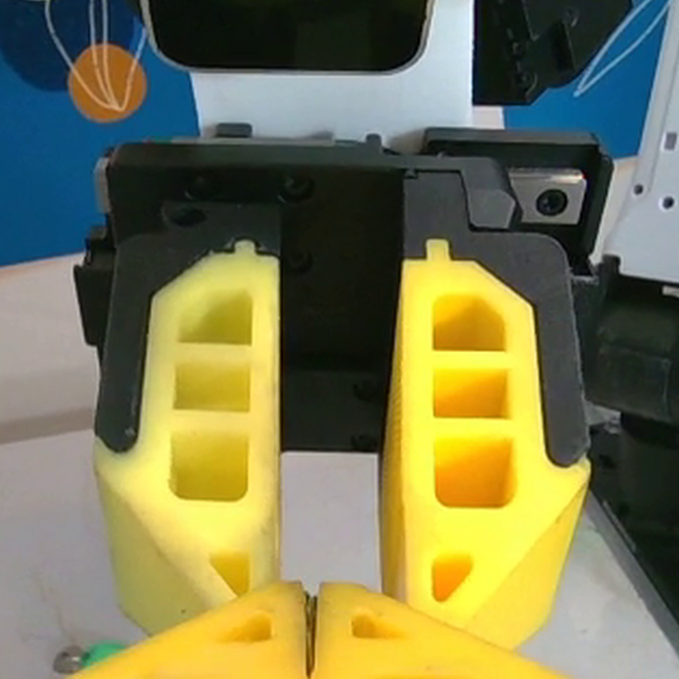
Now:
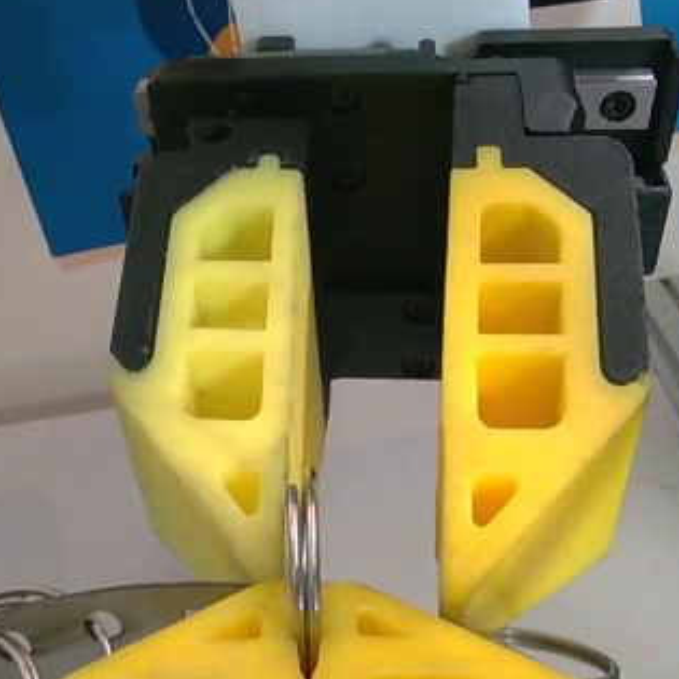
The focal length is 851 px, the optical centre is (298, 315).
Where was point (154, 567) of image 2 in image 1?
[14, 629]
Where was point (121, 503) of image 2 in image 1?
out of view
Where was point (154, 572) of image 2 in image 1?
[15, 634]
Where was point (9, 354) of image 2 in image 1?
out of view
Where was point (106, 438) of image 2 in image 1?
out of view
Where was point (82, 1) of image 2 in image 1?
out of view
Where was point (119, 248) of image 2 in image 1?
out of view
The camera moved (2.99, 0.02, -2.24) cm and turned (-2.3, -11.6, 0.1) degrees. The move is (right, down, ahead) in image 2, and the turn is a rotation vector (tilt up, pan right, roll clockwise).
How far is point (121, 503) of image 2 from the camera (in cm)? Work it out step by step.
Same point in image 1: out of view, so can't triangulate
Depth ≈ 61.0 cm
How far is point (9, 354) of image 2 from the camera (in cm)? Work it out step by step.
Same point in image 1: out of view, so can't triangulate
Depth ≈ 84.5 cm
